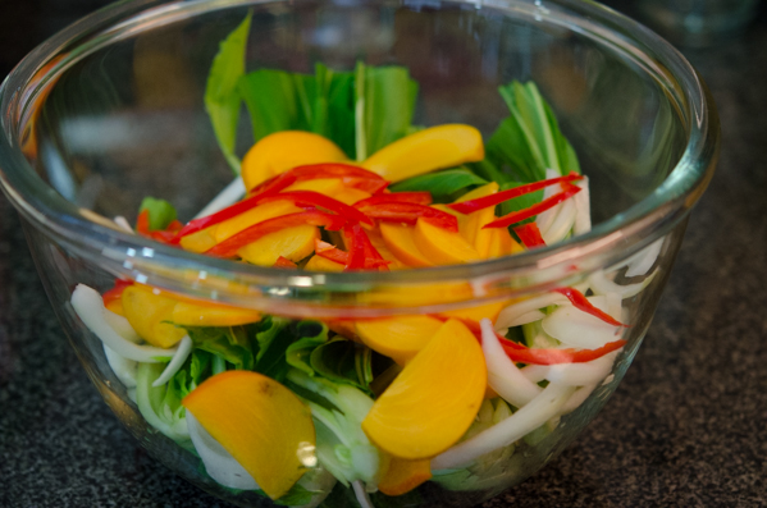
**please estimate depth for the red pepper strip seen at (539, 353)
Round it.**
Around 14 in.

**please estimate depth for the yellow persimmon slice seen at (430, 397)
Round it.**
Around 14 in.

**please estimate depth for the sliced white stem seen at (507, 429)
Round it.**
Around 15 in.

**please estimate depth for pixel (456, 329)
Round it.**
Around 14 in.

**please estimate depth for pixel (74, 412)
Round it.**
Around 19 in.

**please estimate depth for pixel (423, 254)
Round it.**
Around 16 in.

